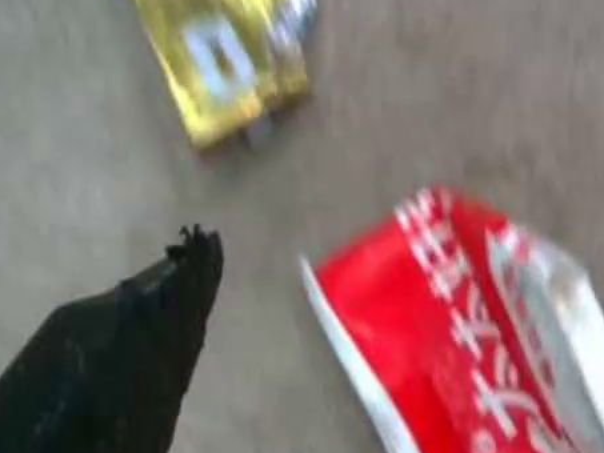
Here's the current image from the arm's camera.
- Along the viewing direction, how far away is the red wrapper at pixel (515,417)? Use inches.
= 8.6
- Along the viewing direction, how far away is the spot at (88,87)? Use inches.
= 11.9
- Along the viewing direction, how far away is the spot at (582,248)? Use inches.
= 9.9
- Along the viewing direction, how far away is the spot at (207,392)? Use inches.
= 10.2
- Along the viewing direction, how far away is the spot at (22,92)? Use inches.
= 12.1
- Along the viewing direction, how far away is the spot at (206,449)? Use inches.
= 10.0
